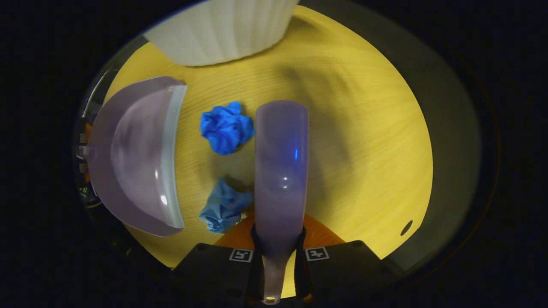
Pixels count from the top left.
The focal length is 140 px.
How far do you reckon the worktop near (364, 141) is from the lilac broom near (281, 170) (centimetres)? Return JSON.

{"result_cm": 12.7}

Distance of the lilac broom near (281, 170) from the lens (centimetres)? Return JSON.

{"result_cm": 8.2}

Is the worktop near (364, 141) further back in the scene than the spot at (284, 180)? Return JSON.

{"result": true}

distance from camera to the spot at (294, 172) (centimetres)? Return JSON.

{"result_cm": 8.3}

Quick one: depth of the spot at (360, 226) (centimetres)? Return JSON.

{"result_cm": 15.4}

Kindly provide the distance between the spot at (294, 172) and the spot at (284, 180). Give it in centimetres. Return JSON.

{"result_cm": 0.8}

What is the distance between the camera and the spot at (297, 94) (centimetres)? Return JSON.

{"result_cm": 13.2}

